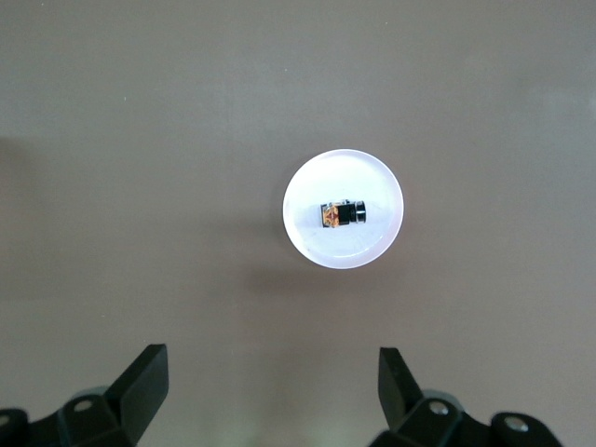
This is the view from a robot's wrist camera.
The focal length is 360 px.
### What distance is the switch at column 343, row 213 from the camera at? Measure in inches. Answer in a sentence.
From the viewpoint of this photo, the switch at column 343, row 213 is 21.3 inches away.

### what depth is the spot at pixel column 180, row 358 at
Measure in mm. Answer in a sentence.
Looking through the camera, the spot at pixel column 180, row 358 is about 611 millimeters away.

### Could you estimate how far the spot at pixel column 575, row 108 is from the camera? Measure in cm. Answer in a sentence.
The distance from the camera to the spot at pixel column 575, row 108 is 55.1 centimeters.

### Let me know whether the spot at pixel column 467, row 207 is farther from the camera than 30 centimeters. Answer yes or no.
Yes

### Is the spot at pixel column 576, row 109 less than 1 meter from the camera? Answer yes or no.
Yes

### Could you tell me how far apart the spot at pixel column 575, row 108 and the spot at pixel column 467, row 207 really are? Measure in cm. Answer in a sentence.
A straight line from the spot at pixel column 575, row 108 to the spot at pixel column 467, row 207 would be 21.9 centimeters long.

